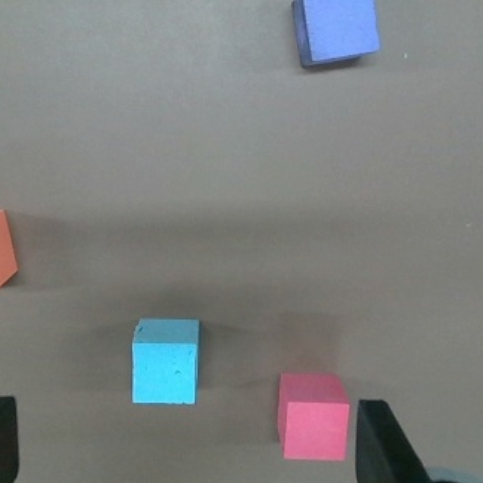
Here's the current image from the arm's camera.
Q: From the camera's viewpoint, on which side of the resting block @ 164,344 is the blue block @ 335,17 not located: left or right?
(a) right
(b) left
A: b
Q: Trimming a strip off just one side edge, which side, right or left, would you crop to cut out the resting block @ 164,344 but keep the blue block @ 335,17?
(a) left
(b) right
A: a
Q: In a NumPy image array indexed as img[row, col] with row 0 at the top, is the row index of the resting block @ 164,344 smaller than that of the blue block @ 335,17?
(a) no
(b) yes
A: a
